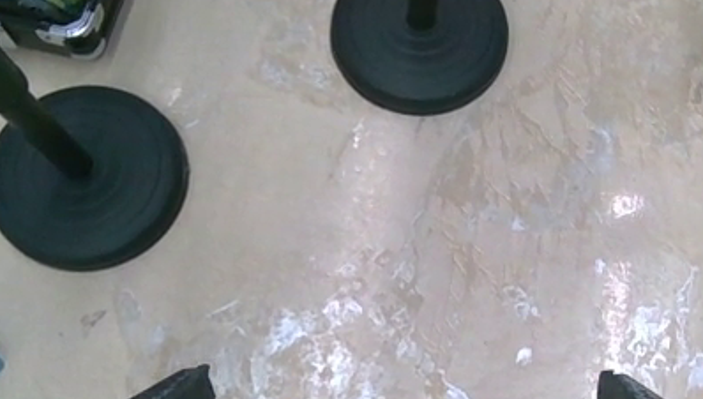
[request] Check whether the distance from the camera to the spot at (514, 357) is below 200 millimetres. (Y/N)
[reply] N
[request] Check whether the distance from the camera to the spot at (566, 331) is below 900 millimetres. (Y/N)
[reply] Y
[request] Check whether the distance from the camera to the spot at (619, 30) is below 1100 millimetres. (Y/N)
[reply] Y
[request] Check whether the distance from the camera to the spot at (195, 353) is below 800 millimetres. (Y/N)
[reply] Y
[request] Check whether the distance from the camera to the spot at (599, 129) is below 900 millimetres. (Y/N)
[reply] Y
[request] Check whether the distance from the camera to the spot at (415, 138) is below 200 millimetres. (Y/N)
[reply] N
